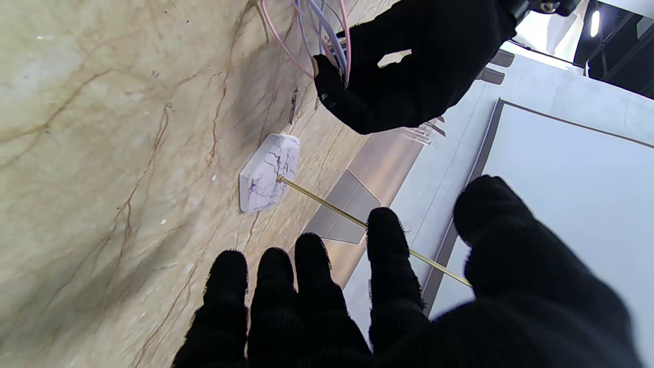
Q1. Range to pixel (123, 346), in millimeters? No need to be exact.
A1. 232 mm.

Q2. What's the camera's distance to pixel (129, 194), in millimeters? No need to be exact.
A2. Roughly 168 mm from the viewpoint.

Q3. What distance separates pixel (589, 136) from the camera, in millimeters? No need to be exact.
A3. About 908 mm.

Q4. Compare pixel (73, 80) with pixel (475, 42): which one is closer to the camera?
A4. Pixel (73, 80) is nearer.

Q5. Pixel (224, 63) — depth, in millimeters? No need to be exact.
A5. About 186 mm from the camera.

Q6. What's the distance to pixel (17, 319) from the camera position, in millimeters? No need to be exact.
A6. Its depth is about 142 mm.

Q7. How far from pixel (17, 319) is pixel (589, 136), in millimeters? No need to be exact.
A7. Around 1303 mm, point to point.

